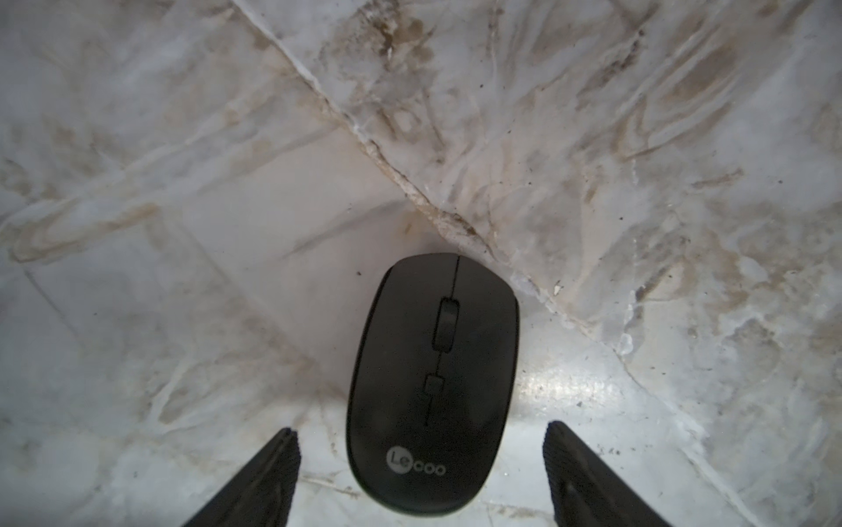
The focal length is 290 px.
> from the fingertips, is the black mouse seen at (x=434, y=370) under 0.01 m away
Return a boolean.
False
